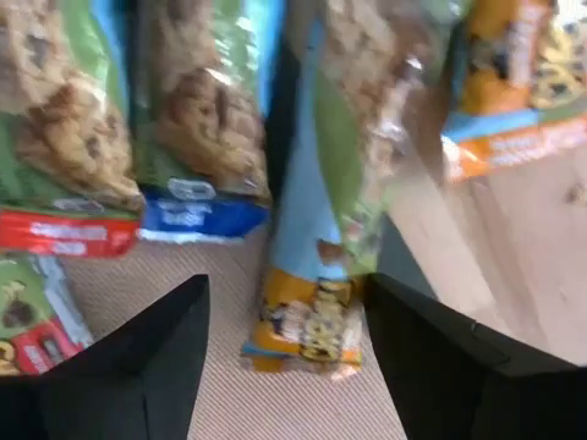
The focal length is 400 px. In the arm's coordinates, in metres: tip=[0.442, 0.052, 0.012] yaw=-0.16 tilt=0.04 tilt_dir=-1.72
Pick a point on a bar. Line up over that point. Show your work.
Bar: at (312, 324)
Spot straight below the gripper: (288, 289)
Offset right in the picture ~ 0.007 m
Offset up in the picture ~ -0.010 m
Picture right, in the arm's axes = (cos(yaw), sin(yaw)) = (cos(-0.16), sin(-0.16)) = (0.987, -0.159)
Picture up, in the arm's axes = (-sin(yaw), cos(yaw)) = (0.159, 0.987)
Move = offset right * picture right + offset up * picture up = 0.007 * (0.987, -0.159) + (-0.010) * (0.159, 0.987) = (0.005, -0.011) m
New position = tip + move = (0.442, 0.052) + (0.005, -0.011) = (0.447, 0.041) m
Length of the move = sqrt(0.005**2 + (-0.011)**2) = 0.012 m
Already lined up (within 0.02 m)? 0.012 < 0.02, so yes
